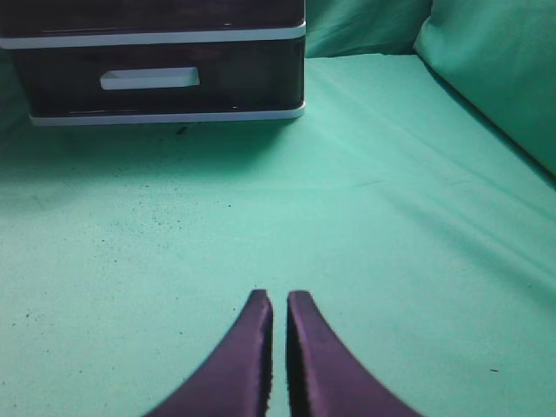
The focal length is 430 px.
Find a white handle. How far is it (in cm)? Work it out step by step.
Location: (161, 77)
Endpoints: (100, 81), (198, 76)
Size in pixels = √((198 - 100)² + (81 - 76)²) = 98 px
True size ≈ 10.7 cm
Distance from the camera = focal length × true size / size in pixels = 430 × 10.7 / 98 = 46.9 cm
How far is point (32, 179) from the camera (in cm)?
43.8
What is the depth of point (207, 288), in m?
0.32
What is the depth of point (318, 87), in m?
0.58
